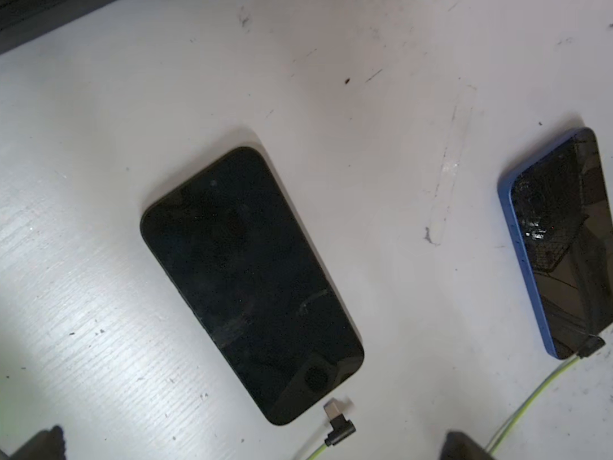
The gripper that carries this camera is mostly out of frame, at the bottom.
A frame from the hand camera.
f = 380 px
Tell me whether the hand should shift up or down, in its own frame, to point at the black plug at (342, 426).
down
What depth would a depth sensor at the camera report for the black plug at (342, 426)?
~23 cm
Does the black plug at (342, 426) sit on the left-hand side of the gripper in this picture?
no
